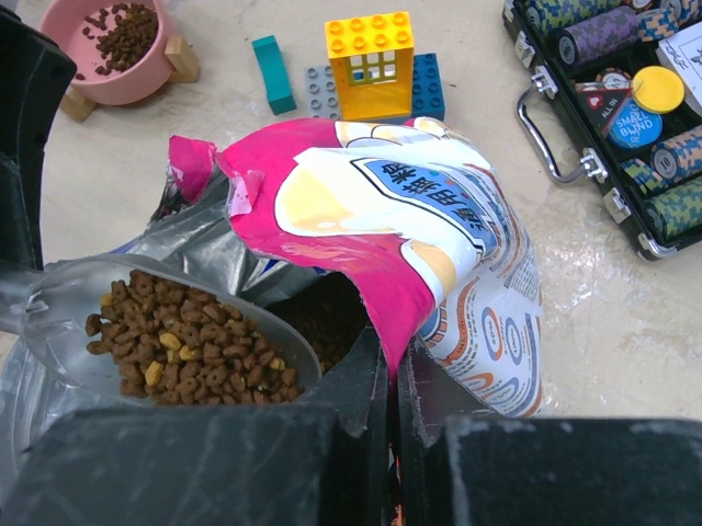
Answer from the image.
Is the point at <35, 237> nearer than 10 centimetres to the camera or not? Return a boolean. False
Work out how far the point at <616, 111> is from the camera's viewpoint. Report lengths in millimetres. Close to 434 millimetres.
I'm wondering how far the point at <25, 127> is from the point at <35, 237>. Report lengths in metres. 0.048 metres
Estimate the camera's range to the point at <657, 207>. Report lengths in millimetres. That's 383 millimetres.
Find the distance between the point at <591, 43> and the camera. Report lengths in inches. 17.0 inches from the camera.
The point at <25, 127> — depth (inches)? Somewhere near 8.7 inches.
